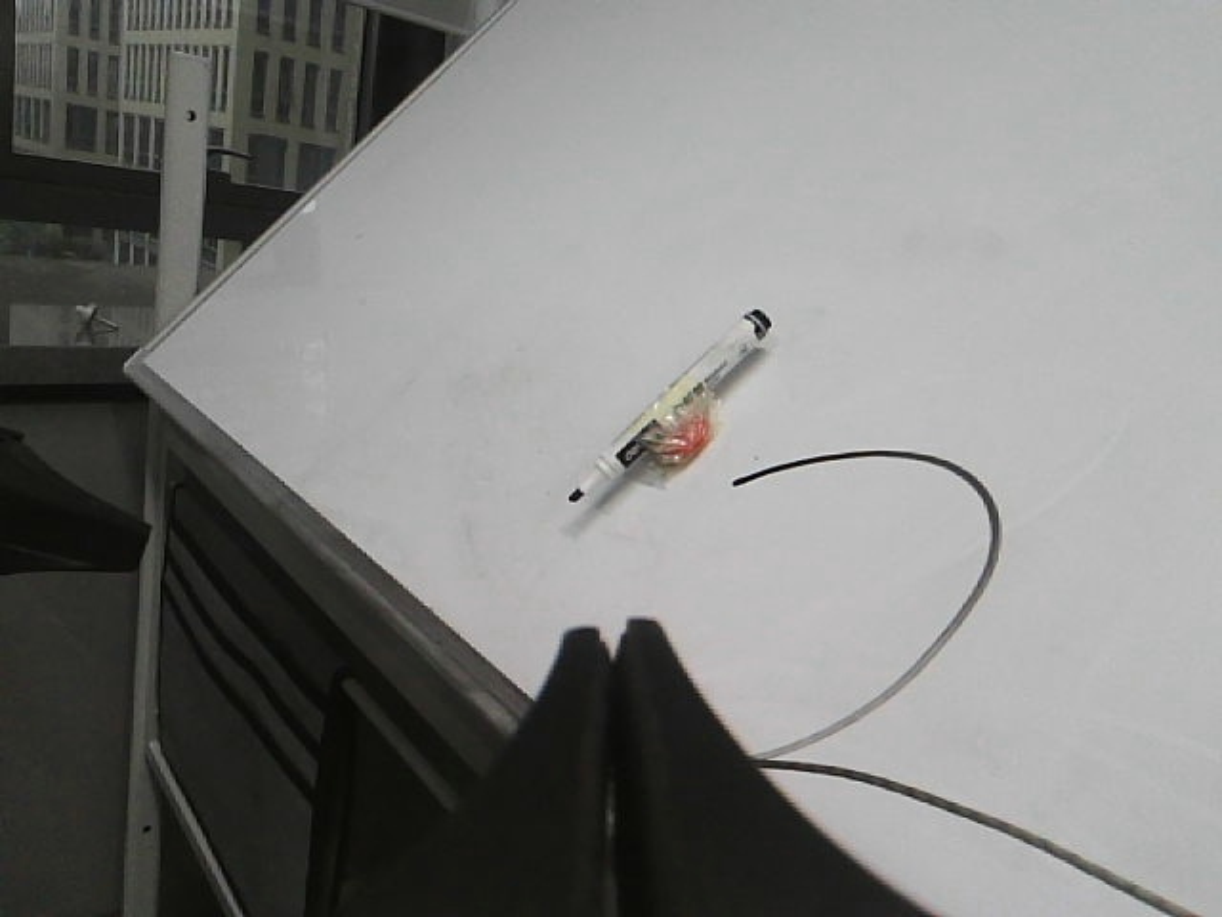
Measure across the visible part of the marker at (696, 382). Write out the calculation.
Physical size ~ 13.7 cm
Opposite edges: (570, 502), (766, 317)
Size in pixels = sqrt((766 - 570)**2 + (502 - 317)**2) = 270 px
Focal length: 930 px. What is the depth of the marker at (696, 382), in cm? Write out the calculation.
Depth = focal length * physical size / size in pixels = 930 * 13.7 / 270 = 47.2 cm
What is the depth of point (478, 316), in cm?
65.1
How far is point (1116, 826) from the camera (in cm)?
29.2
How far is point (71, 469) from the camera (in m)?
0.945
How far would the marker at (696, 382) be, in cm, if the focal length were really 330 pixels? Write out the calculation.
Depth = focal length * physical size / size in pixels = 330 * 13.7 / 270 = 16.7 cm
